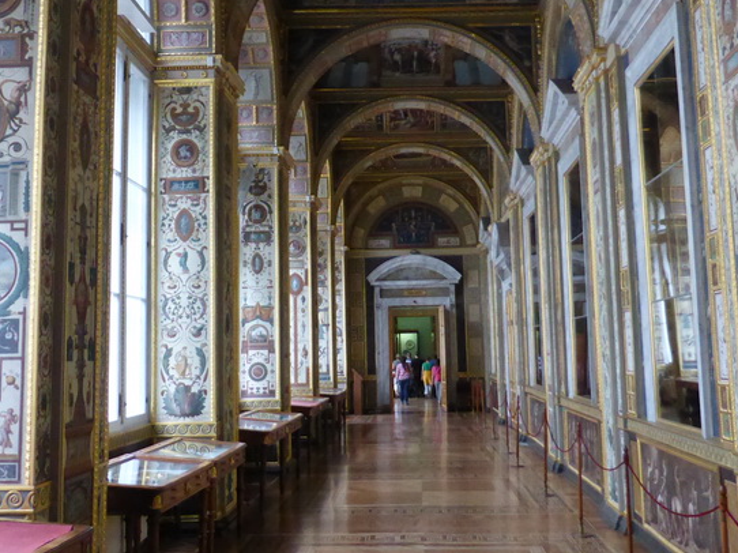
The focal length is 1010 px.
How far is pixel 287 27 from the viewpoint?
15.2 m

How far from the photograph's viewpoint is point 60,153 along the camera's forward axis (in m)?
5.79

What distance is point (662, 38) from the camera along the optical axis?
7851mm

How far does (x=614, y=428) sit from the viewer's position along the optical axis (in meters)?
10.4

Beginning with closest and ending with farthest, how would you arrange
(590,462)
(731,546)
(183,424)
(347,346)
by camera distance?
(731,546), (183,424), (590,462), (347,346)

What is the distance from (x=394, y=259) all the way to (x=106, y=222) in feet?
77.1

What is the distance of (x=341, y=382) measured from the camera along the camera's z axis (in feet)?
85.7

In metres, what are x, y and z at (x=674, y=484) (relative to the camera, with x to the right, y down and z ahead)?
(2.46, 1.66, 8.24)

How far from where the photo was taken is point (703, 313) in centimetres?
735

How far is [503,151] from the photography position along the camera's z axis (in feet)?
63.9

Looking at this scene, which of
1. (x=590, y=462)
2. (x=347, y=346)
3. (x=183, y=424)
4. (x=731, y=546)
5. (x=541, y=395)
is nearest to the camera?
(x=731, y=546)

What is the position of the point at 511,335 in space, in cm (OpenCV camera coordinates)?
(298, 122, 2128)

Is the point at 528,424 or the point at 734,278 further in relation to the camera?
the point at 528,424

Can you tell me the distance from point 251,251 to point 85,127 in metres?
8.51

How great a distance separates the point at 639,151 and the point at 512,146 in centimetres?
1040

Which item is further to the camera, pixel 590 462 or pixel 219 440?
pixel 590 462

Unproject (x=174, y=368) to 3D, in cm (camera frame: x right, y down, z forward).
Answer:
(-197, 92, 1046)

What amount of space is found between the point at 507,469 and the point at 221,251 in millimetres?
6411

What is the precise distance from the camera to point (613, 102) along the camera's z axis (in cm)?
969

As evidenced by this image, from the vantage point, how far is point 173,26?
34.1 ft

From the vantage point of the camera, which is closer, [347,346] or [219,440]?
[219,440]

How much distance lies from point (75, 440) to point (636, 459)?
5688 millimetres

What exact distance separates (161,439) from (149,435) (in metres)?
0.21
